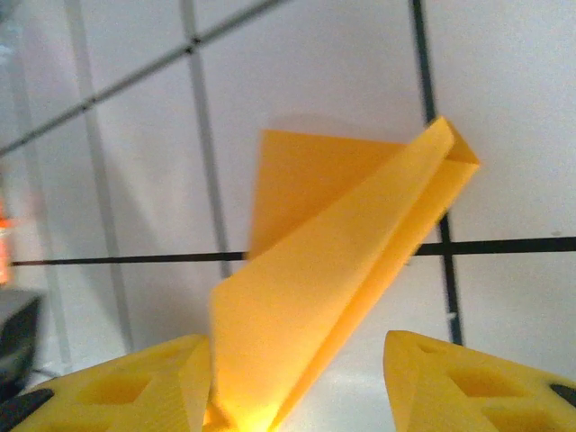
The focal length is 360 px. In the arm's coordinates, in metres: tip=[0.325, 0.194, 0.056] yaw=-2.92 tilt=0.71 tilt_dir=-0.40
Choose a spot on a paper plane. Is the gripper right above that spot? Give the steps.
Paper plane: at (333, 261)
Where the gripper would land: (364, 305)
Gap right in the image ≈ -0.009 m
Gap up in the image ≈ 0.016 m
Image right, in the arm's axes = (cos(yaw), sin(yaw)) = (cos(-2.92), sin(-2.92)) = (-0.976, -0.220)
Image up, in the arm's axes = (-sin(yaw), cos(yaw)) = (0.220, -0.976)
Move = gap right * image right + gap up * image up = -0.009 * (-0.976, -0.220) + 0.016 * (0.220, -0.976) = (0.012, -0.014) m
New position = tip + move = (0.325, 0.194) + (0.012, -0.014) = (0.337, 0.180) m
Distance to move = sqrt(0.012^2 + (-0.014)^2) = 0.018 m
Lined up (within 0.02 m)? 0.018 < 0.02, so yes
